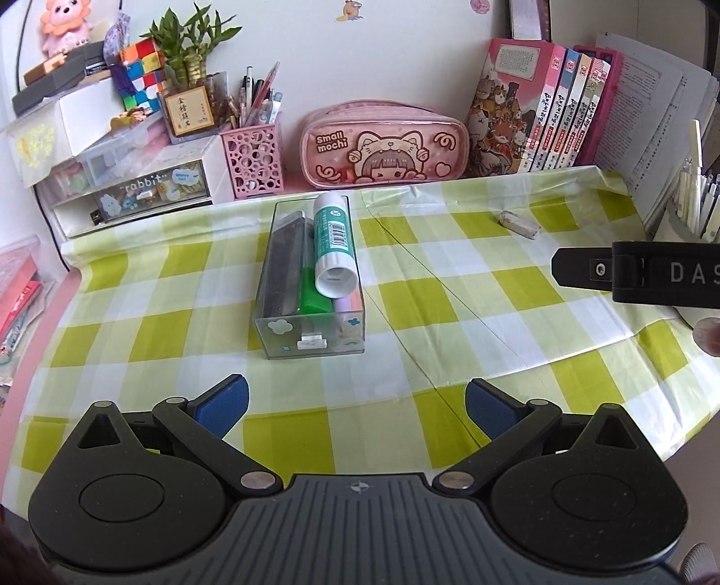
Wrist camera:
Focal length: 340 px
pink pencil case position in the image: (385,149)
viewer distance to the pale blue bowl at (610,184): not in the image
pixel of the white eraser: (519,224)
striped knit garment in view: no
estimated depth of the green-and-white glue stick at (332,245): 23.2cm
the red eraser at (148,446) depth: not visible
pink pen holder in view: yes
